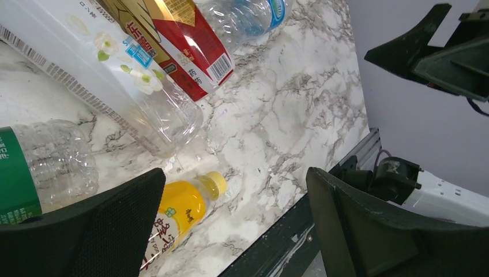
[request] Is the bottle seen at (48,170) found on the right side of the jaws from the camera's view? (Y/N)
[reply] N
